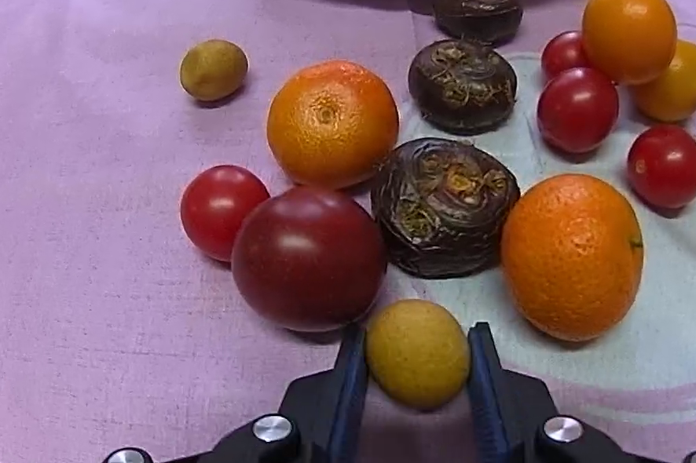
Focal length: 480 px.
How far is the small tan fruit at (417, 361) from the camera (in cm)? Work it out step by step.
Physical size ~ 2.8 cm
Opposite edges: (417, 299), (417, 410)
Apparent size = 410 - 299 = 111 px
Depth = focal length * physical size / apparent size = 480 * 2.8 / 111 = 12.1 cm
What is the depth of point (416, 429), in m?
0.117
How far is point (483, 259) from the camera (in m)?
0.137
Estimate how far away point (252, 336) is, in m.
0.130
